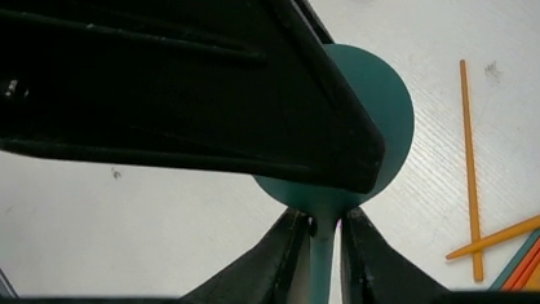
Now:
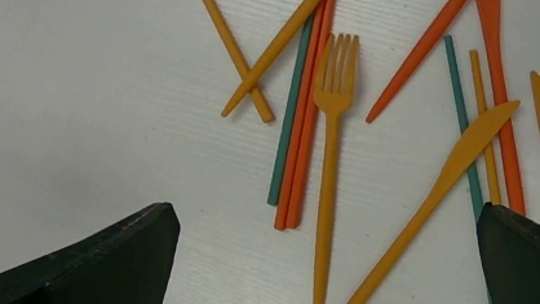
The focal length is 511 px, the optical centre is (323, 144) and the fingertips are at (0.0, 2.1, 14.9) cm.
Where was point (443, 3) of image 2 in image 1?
out of view
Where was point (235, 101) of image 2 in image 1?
[459, 254]
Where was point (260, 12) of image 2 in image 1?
[506, 199]
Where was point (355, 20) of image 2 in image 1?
out of view
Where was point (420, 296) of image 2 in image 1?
out of view
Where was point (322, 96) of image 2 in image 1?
[532, 284]
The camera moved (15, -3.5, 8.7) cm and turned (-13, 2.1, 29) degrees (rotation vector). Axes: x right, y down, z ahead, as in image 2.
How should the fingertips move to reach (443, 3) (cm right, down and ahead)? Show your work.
Same point in image 1: out of view, so can't triangulate
Depth ≈ 28.5 cm
Right of the camera = (x - centre x) × depth / focal length = (443 - 323) × 28.5 / 511 = 6.7 cm
Down from the camera = (y - centre y) × depth / focal length = (3 - 144) × 28.5 / 511 = -7.9 cm
From the fingertips = (right, down, depth) - fingertips = (6.7, -7.9, 28.5) - (0.0, 2.1, 14.9) = (6.7, -10.0, 13.6) cm
Is that point where the fingertips would close? no
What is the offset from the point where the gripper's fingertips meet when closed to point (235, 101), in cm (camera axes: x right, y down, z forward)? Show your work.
Same point in image 1: (459, 254)
Lens distortion: small
With the camera's turn undone = (459, 254) rotated by (13, -2.1, -29) degrees = (446, 67)
Shift in x = 446 - 235 = 211 px
Pixels from centre = 446 - 323 = 123 px
Depth = (focal length × move right - pixels from centre × move ahead) / shift = (511 × 15 - 123 × 8.7) / 211 = (7665 - 1070.1) / 211 = 6594.9 / 211 = 31.3 cm
Right of the camera = (x - centre x) × depth / focal length = (235 - 323) × 31.3 / 511 = -5.4 cm
Down from the camera = (y - centre y) × depth / focal length = (101 - 144) × 31.3 / 511 = -2.6 cm
From the fingertips = (right, down, depth) - fingertips = (-5.4, -2.6, 31.3) - (0.0, 2.1, 14.9) = (-5.4, -4.7, 16.4) cm
Is that point where the fingertips would close? no
